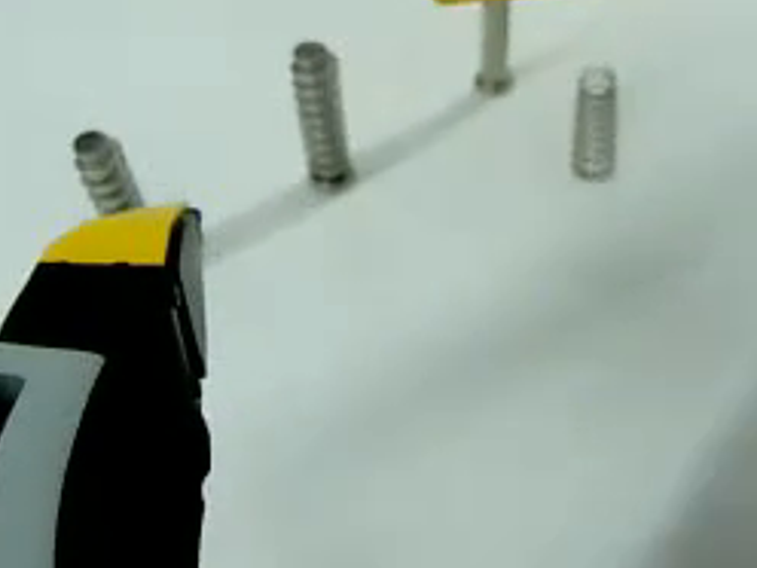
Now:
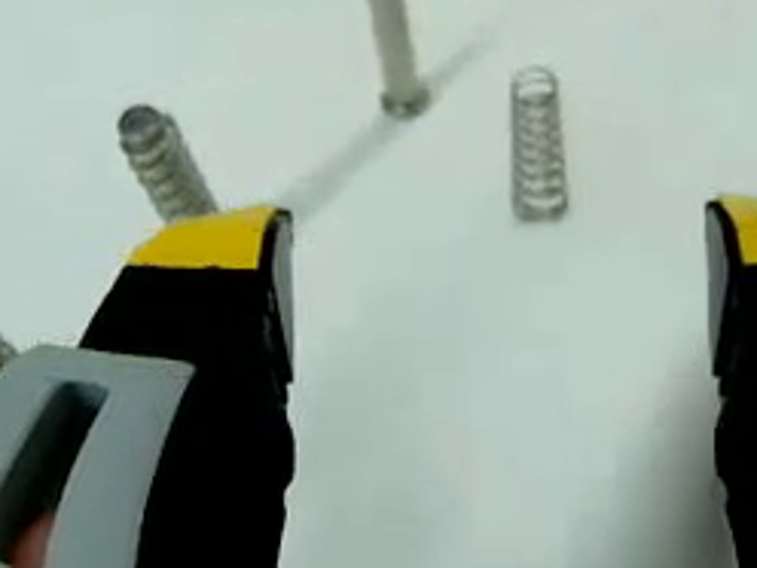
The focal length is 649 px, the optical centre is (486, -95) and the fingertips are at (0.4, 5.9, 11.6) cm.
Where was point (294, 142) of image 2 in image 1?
[401, 103]
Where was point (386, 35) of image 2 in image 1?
[493, 24]
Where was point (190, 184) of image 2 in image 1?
[335, 122]
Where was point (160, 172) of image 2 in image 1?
[316, 105]
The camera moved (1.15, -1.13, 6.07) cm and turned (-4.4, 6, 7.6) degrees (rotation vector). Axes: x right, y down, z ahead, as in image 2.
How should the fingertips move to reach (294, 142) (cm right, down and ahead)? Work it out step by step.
Same point in image 1: (401, 103)
Lens distortion: too large to triangulate
Depth: about 19.7 cm
Right of the camera: about -6.3 cm
Down from the camera: about 7.8 cm
From the fingertips = (right, down, depth) - fingertips = (-6.3, 7.8, 19.7) - (0.4, 5.9, 11.6) = (-6.7, 1.9, 8.1) cm
Between the fingers? no
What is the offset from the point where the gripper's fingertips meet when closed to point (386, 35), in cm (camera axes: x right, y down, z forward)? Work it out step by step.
Same point in image 1: (493, 24)
Lens distortion: small
With the camera's turn undone = (493, 24) rotated by (4.4, -6, -7.6) degrees = (438, -24)
Disparity in y = -24 - 35 = -59 px
Pixels from centre = -24 - (-95) = 71 px
Depth = (focal length * move down - pixels from centre * move ahead) / disparity = (649 * (-1.13) - 71 * 6.07) / (-59) = (-733.37 - 430.97) / (-59) = -1164.34 / (-59) = 19.7 cm
Right of the camera = (x - centre x) * depth / focal length = (386 - 486) * 19.7 / 649 = -3.0 cm
Down from the camera = (y - centre y) * depth / focal length = (35 - (-95)) * 19.7 / 649 = 3.9 cm
From the fingertips = (right, down, depth) - fingertips = (-3.0, 3.9, 19.7) - (0.4, 5.9, 11.6) = (-3.4, -2.0, 8.1) cm
Between the fingers? no
